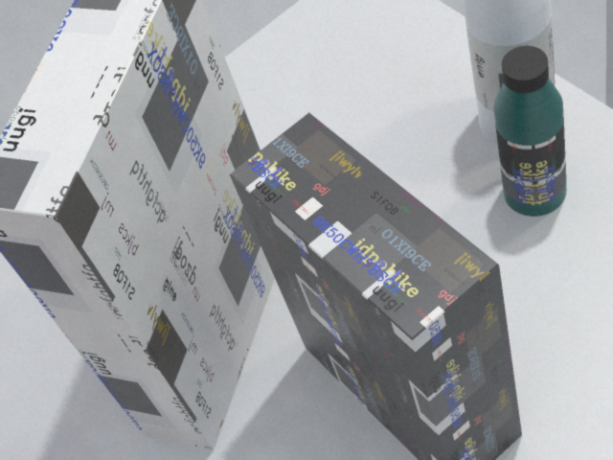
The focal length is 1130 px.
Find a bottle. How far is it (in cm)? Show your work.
Position in the image: (531, 134)
Edge pixels: (496, 133), (563, 129)
Size in the image = √((563 − 496)² + (133 − 129)²) = 67 px
True size ≈ 4.5 cm
Depth = focal length × true size / size in the image = 1130 × 4.5 / 67 = 75.9 cm
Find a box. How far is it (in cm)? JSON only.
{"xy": [385, 294], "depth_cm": 58.0}
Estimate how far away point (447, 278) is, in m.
0.578
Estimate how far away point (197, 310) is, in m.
0.731
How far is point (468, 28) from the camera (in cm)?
79.9
